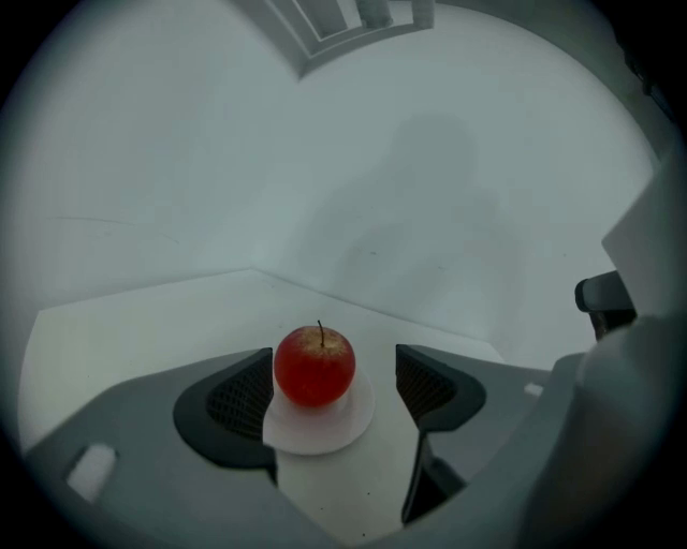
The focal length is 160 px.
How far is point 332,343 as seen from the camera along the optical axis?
5.17 inches

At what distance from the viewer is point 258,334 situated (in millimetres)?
238

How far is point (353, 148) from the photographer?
1.331 feet

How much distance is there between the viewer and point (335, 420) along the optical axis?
0.433ft

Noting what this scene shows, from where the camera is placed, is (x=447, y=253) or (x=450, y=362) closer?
(x=450, y=362)

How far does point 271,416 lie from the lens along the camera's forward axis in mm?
118

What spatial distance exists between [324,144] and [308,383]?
23.02 inches

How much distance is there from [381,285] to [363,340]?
18.2 centimetres

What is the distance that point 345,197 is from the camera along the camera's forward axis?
432mm

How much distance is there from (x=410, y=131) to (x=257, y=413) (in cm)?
60.7

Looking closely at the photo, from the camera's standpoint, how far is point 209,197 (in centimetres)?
34.6

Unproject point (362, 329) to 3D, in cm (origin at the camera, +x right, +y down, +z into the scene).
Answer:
(3.9, 12.1, 33.3)

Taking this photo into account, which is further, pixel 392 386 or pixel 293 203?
pixel 293 203

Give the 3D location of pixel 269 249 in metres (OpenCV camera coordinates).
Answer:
(-0.253, -0.082, 0.522)

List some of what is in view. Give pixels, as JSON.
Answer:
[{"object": "small white round plate", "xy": [323, 428]}]

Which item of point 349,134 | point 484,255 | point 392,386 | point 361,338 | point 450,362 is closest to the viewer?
point 450,362

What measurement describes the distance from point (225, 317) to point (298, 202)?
1.259 ft

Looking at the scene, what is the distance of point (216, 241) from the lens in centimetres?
40.7
